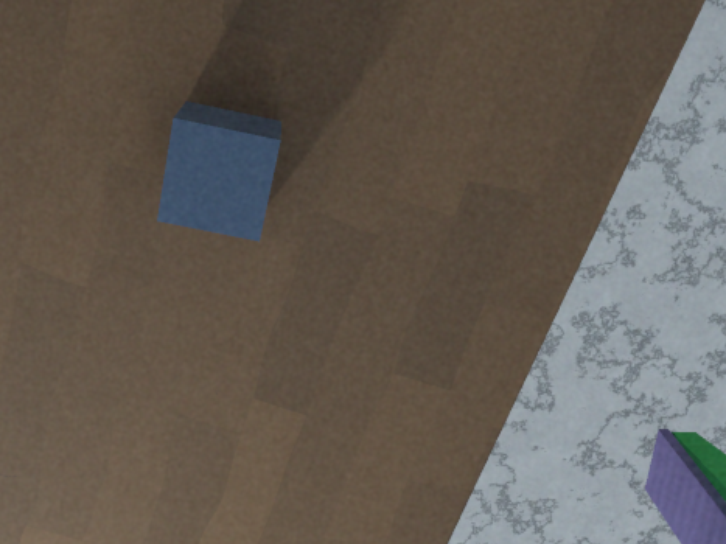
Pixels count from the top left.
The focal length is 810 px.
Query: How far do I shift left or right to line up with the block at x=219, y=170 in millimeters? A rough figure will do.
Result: left by 18 mm
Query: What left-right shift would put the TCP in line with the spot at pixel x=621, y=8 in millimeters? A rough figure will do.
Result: right by 144 mm
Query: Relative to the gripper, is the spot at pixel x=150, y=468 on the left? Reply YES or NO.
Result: YES
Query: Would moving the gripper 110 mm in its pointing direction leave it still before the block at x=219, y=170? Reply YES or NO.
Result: YES
